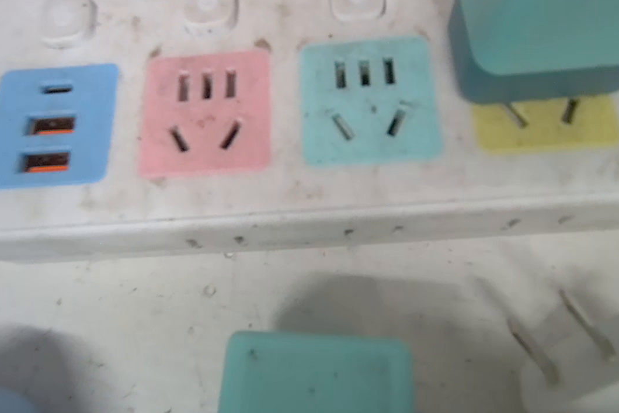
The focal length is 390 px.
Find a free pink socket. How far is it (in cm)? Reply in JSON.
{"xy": [205, 113], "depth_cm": 10.2}
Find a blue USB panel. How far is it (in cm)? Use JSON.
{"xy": [48, 124], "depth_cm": 10.9}
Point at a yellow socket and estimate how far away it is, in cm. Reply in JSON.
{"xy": [546, 130], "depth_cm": 9.5}
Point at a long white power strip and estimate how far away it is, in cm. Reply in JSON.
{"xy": [301, 225], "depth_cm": 9.6}
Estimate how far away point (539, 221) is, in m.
0.10
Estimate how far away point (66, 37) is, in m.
0.11
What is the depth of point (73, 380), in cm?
11.5
